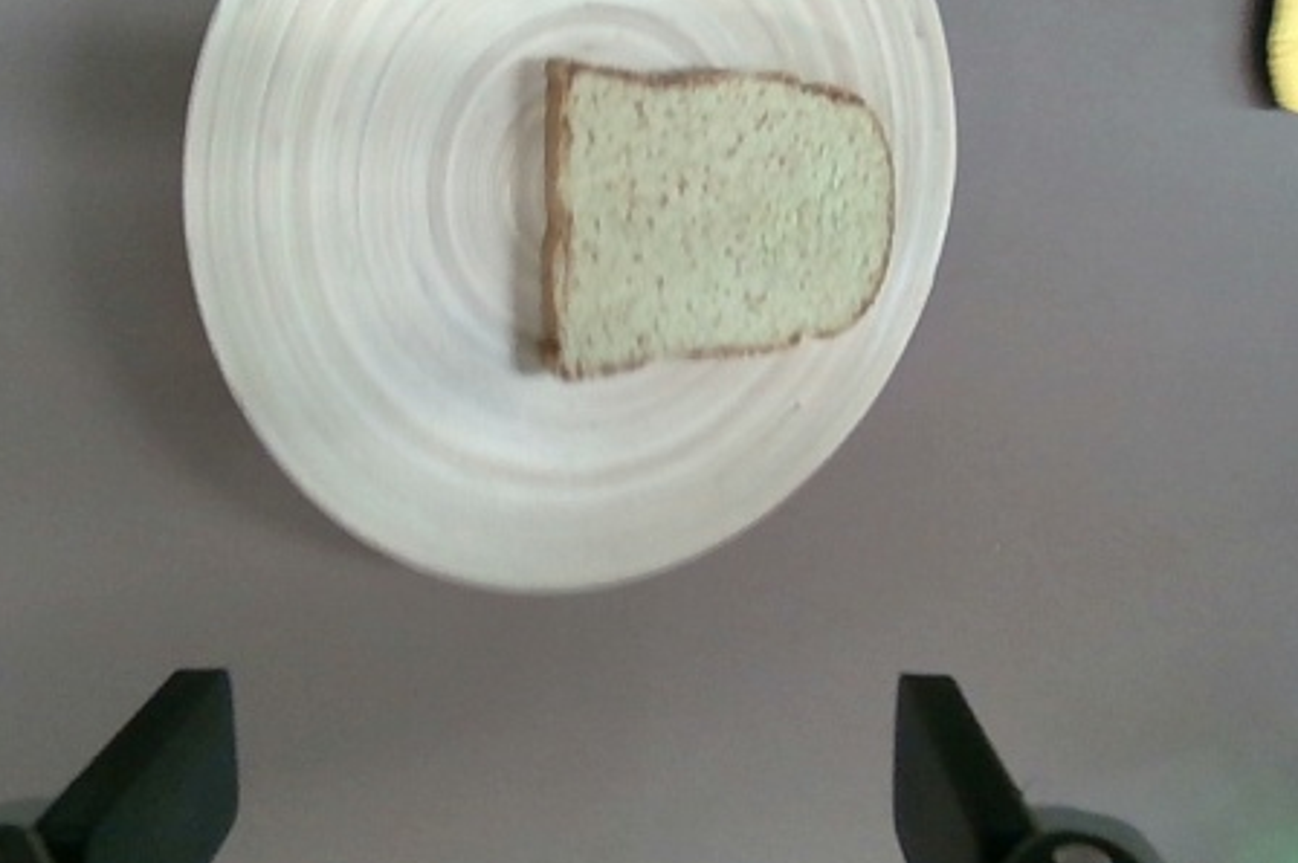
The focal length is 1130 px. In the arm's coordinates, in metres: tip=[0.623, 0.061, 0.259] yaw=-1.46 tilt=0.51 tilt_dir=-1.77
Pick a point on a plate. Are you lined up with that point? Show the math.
Plate: at (366, 189)
Going straight down, the gripper lands at: (266, 366)
Error right in the picture ≈ 0.041 m
Error up in the picture ≈ 0.053 m
Picture right, in the arm's axes = (cos(yaw), sin(yaw)) = (cos(-1.46), sin(-1.46)) = (0.111, -0.994)
Picture up, in the arm's axes = (-sin(yaw), cos(yaw)) = (0.994, 0.111)
Move = error right * picture right + error up * picture up = 0.041 * (0.111, -0.994) + 0.053 * (0.994, 0.111) = (0.057, -0.035) m
New position = tip + move = (0.623, 0.061) + (0.057, -0.035) = (0.680, 0.026) m
Distance to move = sqrt(0.057^2 + (-0.035)^2) = 0.067 m
Lined up (within 0.02 m)? 0.067 >= 0.02, so no
